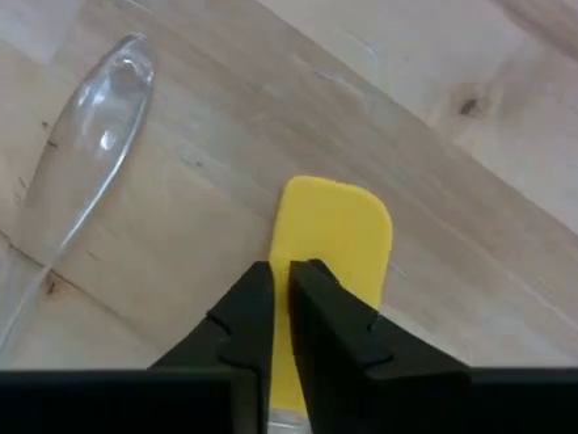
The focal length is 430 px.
I'd like to know the distance between the spot at pixel (266, 289) and the spot at pixel (154, 97). I need it in cm. A rough figure will do. Reply in plain English.
Somewhere around 6 centimetres.
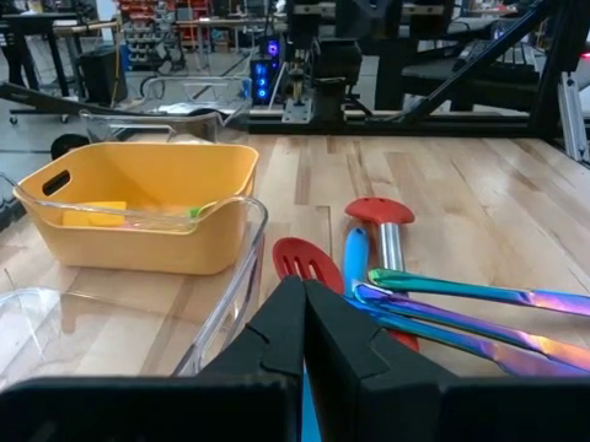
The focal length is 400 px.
I'd like to know the distance between the spot at pixel (387, 228) and the spot at pixel (441, 321). I need it in cm. A rough figure will do. Reply in plain English.
Somewhere around 10 centimetres.
